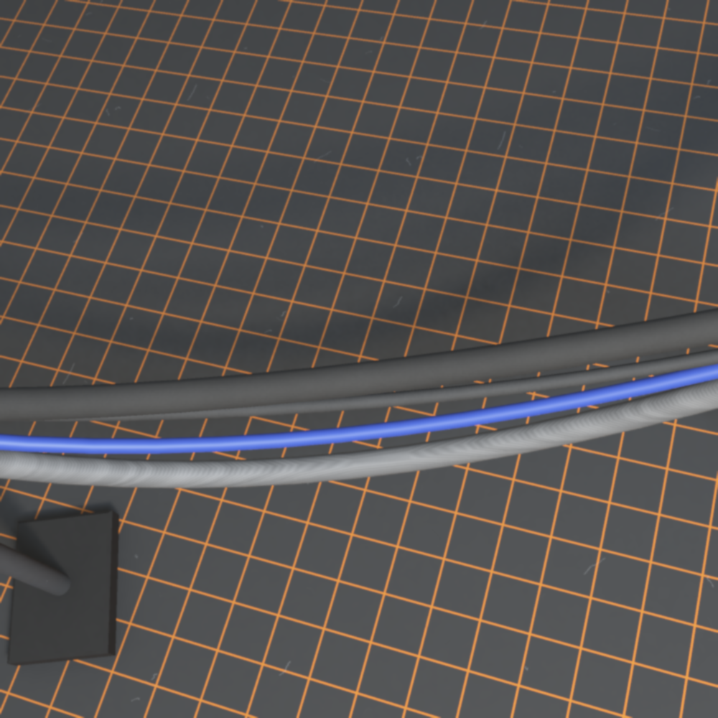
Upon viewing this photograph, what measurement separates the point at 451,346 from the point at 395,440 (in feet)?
0.224

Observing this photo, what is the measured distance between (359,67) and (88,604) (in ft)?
1.322

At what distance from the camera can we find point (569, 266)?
0.579m

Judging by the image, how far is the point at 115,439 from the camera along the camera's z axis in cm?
33.2

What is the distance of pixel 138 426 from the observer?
0.574 m

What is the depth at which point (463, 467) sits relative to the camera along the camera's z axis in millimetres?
536

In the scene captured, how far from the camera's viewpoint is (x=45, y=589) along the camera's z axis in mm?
504

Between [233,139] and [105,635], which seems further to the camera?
[233,139]

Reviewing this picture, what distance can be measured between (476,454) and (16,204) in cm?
43.6

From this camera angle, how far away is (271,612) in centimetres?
51.7

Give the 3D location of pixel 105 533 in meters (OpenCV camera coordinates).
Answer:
(-0.145, 0.100, 0.533)

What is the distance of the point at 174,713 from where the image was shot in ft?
1.647

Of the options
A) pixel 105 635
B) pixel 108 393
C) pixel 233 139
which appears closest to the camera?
pixel 108 393

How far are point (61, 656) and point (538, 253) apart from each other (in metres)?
0.365

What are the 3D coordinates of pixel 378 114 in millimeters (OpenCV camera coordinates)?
(14, -169, 647)

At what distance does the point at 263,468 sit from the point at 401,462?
0.054 metres

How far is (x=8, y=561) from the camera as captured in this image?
1.503ft

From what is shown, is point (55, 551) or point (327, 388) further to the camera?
point (55, 551)

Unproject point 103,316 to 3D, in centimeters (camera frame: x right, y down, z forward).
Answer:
(-16.7, -2.8, 61.0)

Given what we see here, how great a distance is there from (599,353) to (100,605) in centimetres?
34.6

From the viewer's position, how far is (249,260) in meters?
0.612

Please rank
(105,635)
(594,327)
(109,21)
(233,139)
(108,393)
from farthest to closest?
(109,21) > (233,139) > (594,327) > (105,635) > (108,393)
